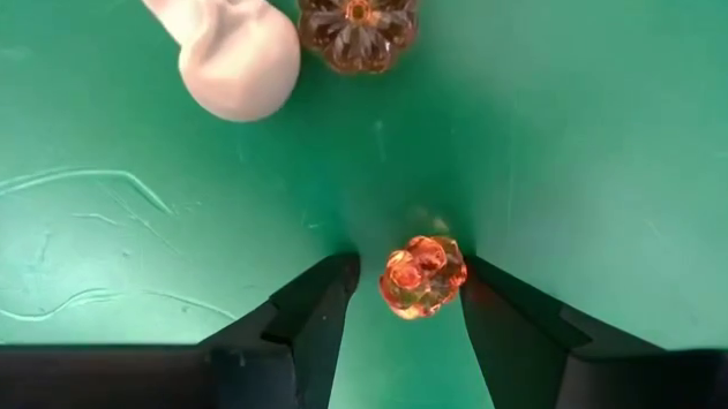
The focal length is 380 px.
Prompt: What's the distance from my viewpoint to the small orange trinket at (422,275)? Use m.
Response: 0.093 metres

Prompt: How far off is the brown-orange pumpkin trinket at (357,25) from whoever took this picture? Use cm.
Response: 7.1 centimetres

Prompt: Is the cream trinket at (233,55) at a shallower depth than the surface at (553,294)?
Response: yep

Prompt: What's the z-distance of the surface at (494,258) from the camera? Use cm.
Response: 10.1 centimetres

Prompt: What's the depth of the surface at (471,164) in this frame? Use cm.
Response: 8.9 centimetres

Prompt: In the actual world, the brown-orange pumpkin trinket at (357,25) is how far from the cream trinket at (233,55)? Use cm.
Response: 2.4 centimetres

